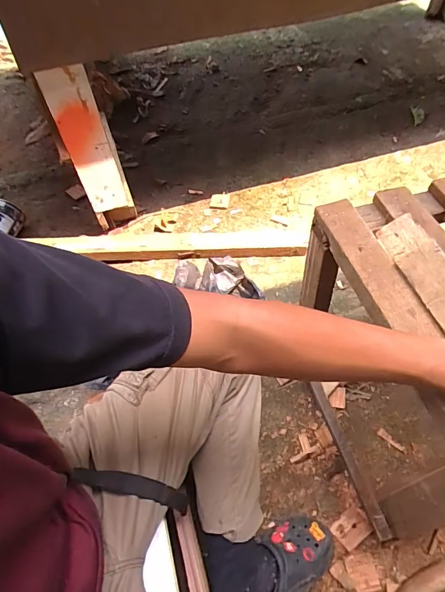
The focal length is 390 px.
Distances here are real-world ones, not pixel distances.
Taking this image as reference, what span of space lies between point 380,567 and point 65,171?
4.681 feet

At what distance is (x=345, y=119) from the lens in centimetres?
151.6

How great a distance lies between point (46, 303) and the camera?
24.5 cm

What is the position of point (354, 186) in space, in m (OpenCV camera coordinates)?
(0.457, -0.380, 1.337)

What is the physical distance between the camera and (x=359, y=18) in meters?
1.95

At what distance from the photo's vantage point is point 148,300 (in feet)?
0.97

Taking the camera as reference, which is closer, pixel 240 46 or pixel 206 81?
pixel 206 81

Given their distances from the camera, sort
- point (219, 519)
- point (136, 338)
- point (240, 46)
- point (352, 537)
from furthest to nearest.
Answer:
point (240, 46) → point (352, 537) → point (219, 519) → point (136, 338)

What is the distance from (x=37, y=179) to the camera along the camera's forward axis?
1425 mm

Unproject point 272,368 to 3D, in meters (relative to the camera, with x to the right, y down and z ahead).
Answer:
(0.048, 0.070, 0.369)

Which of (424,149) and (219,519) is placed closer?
(219,519)

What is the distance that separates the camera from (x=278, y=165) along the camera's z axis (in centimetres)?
137.2

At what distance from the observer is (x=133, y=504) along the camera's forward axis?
0.50 metres

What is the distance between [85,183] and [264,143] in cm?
70.5

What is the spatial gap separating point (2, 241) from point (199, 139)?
1375 millimetres

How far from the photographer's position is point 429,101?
1525mm

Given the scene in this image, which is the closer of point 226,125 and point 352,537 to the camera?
point 352,537

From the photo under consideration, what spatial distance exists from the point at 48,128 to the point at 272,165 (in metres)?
0.90

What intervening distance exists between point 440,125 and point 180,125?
983mm

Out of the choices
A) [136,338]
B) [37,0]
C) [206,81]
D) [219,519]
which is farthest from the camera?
[206,81]

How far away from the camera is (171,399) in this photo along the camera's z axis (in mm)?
589

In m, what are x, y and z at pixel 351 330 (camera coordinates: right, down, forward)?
(0.127, 0.034, 0.380)

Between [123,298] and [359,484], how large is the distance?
2.119 feet
